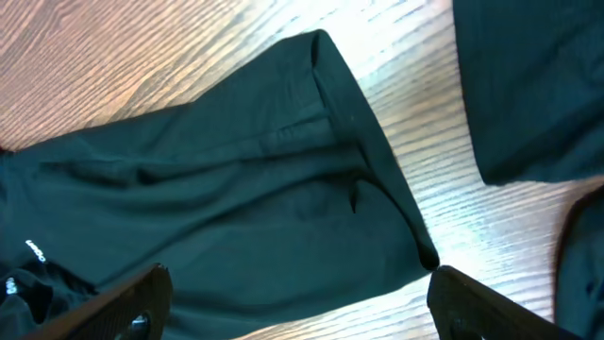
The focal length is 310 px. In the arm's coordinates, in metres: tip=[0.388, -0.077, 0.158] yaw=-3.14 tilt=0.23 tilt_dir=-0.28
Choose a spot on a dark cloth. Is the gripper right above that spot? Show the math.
Dark cloth: pixel (579, 275)
Going straight down, the gripper lands at: (345, 141)
Gap right in the picture ~ 0.182 m
Gap up in the picture ~ -0.088 m
Picture right, in the arm's axes = (cos(yaw), sin(yaw)) = (cos(-3.14), sin(-3.14)) = (-1.000, -0.002)
Picture up, in the arm's axes = (-sin(yaw), cos(yaw)) = (0.002, -1.000)
Move = gap right * picture right + gap up * picture up = 0.182 * (-1.000, -0.002) + (-0.088) * (0.002, -1.000) = (-0.182, 0.088) m
Target = tip + move = (0.388, -0.077) + (-0.182, 0.088) = (0.206, 0.011) m
Distance to move = sqrt((-0.182)**2 + 0.088**2) = 0.202 m
Lined up (within 0.02 m)? 0.202 >= 0.02, so no
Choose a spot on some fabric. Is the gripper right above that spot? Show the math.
Fabric: pixel (240, 187)
Going straight down, the gripper lands at: (345, 141)
Gap right in the picture ~ -0.091 m
Gap up in the picture ~ -0.049 m
Picture right, in the arm's axes = (cos(yaw), sin(yaw)) = (cos(-3.14), sin(-3.14)) = (-1.000, -0.002)
Picture up, in the arm's axes = (-sin(yaw), cos(yaw)) = (0.002, -1.000)
Move = gap right * picture right + gap up * picture up = -0.091 * (-1.000, -0.002) + (-0.049) * (0.002, -1.000) = (0.091, 0.049) m
Target = tip + move = (0.388, -0.077) + (0.091, 0.049) = (0.479, -0.028) m
Distance to move = sqrt(0.091**2 + 0.049**2) = 0.103 m
Lined up (within 0.02 m)? 0.103 >= 0.02, so no
